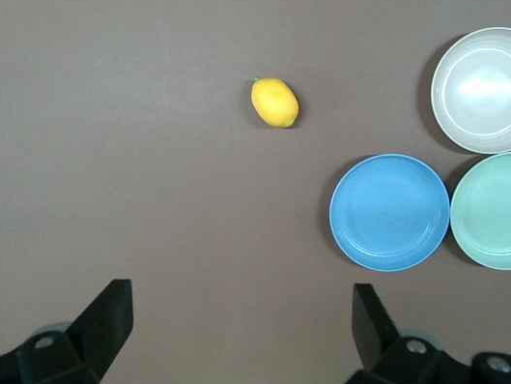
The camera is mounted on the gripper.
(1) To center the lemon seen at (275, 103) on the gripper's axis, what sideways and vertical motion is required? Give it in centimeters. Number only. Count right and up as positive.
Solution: [2.3, 11.2]
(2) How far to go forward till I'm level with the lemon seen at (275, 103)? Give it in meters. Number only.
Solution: 0.414
